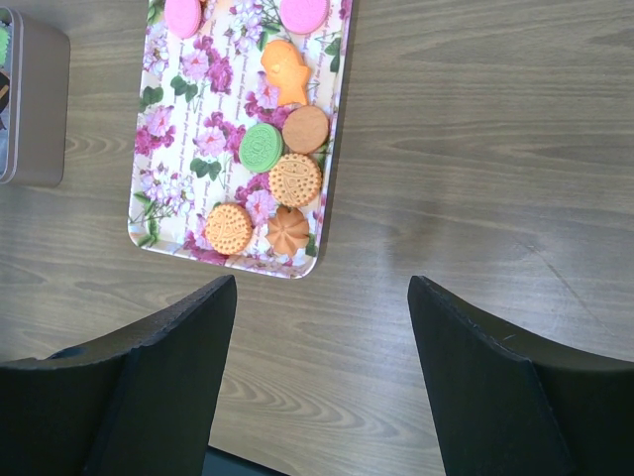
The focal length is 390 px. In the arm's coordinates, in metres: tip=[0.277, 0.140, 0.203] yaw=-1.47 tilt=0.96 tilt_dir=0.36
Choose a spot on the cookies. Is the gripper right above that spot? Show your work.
Cookies: pixel (282, 178)
Spot straight below the gripper: (398, 264)
Offset right in the picture ~ -0.097 m
Offset up in the picture ~ 0.075 m
Picture right, in the arm's axes = (cos(yaw), sin(yaw)) = (cos(-1.47), sin(-1.47)) = (0.101, -0.995)
Picture up, in the arm's axes = (-sin(yaw), cos(yaw)) = (0.995, 0.101)
Move = offset right * picture right + offset up * picture up = -0.097 * (0.101, -0.995) + 0.075 * (0.995, 0.101) = (0.065, 0.104) m
Target = tip + move = (0.277, 0.140) + (0.065, 0.104) = (0.342, 0.244) m
Length of the move = sqrt(0.065**2 + 0.104**2) = 0.123 m
Lined up (within 0.02 m)? 0.123 >= 0.02, so no
